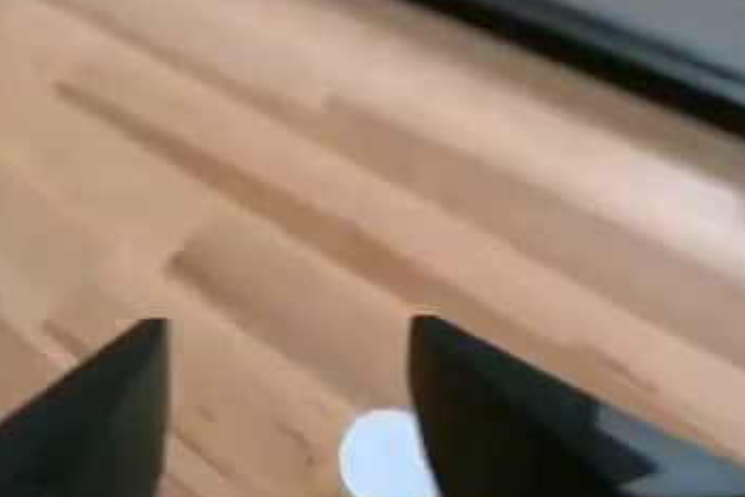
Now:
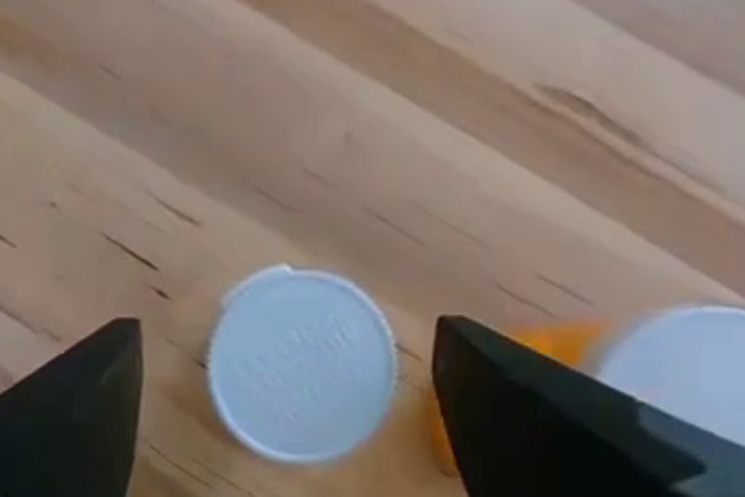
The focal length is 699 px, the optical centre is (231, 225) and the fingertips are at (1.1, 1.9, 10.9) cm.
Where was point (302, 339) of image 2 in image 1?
[391, 449]
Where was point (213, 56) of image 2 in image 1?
[350, 312]
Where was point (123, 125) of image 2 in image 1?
[290, 351]
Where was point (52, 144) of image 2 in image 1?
[246, 360]
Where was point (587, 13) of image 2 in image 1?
[608, 302]
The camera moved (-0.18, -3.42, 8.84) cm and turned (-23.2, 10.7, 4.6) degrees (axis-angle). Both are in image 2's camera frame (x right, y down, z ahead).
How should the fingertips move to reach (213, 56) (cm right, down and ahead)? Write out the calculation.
Same point in image 1: (350, 312)
Lens distortion: small
Without the rotation = (350, 312) rotated by (23.2, -10.7, -4.6) degrees = (213, 19)
Shift in y = 19 - 56 = -37 px
Pixels from centre = 19 - 225 = -206 px
Depth = (focal length * move down - pixels from centre * move ahead) / shift = (699 * (-3.42) - (-206) * 8.84) / (-37) = (-2390.58 - (-1821.04)) / (-37) = -569.54 / (-37) = 15.4 cm
Right of the camera = (x - centre x) * depth / focal length = (213 - 231) * 15.4 / 699 = -0.4 cm
Down from the camera = (y - centre y) * depth / focal length = (56 - 225) * 15.4 / 699 = -3.7 cm
From the fingertips = (right, down, depth) - fingertips = (-0.4, -3.7, 15.4) - (1.1, 1.9, 10.9) = (-1.5, -5.6, 4.5) cm
Between the fingers? no
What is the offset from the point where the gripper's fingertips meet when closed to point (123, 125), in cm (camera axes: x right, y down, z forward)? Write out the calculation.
Same point in image 1: (290, 351)
Lens distortion: small
Without the rotation = (290, 351) rotated by (23.2, -10.7, -4.6) degrees = (156, 63)
Shift in y = 63 - 125 = -62 px
Pixels from centre = 63 - 225 = -162 px
Depth = (focal length * move down - pixels from centre * move ahead) / shift = (699 * (-3.42) - (-162) * 8.84) / (-62) = (-2390.58 - (-1432.08)) / (-62) = -958.5 / (-62) = 15.5 cm
Right of the camera = (x - centre x) * depth / focal length = (123 - 231) * 15.5 / 699 = -2.4 cm
Down from the camera = (y - centre y) * depth / focal length = (125 - 225) * 15.5 / 699 = -2.2 cm
From the fingertips = (right, down, depth) - fingertips = (-2.4, -2.2, 15.5) - (1.1, 1.9, 10.9) = (-3.5, -4.1, 4.6) cm
Between the fingers? no
